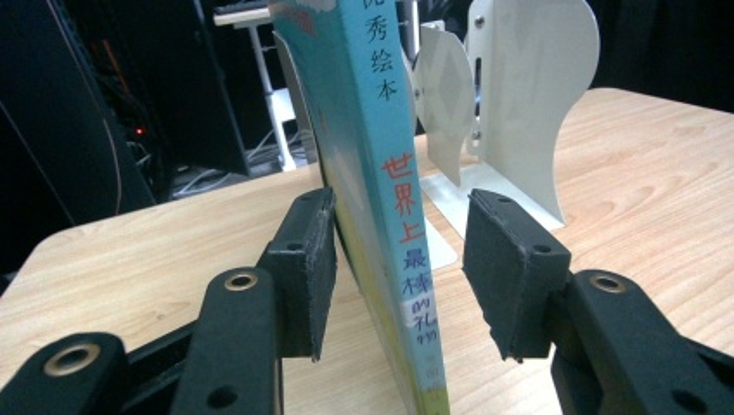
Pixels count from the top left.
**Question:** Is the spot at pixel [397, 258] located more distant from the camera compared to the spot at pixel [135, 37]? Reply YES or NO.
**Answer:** NO

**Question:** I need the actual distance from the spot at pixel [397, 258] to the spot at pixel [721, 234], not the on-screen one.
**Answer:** The distance of the spot at pixel [397, 258] from the spot at pixel [721, 234] is about 325 mm.

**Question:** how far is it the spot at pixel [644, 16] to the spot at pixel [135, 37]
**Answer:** The distance from the spot at pixel [644, 16] to the spot at pixel [135, 37] is 1918 mm.

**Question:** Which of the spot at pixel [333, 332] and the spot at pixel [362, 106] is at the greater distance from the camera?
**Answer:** Of the spot at pixel [333, 332] and the spot at pixel [362, 106], the one sitting further away is the spot at pixel [333, 332].

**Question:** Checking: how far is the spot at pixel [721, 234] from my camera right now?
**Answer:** From the viewpoint of this photo, the spot at pixel [721, 234] is 283 mm away.

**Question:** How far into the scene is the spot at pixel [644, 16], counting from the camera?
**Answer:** The estimated depth of the spot at pixel [644, 16] from the camera is 1224 mm.

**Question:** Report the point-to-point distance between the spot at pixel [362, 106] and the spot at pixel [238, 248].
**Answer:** Between the spot at pixel [362, 106] and the spot at pixel [238, 248], the distance is 308 mm.

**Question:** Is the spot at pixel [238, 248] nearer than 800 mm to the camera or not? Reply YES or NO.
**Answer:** YES

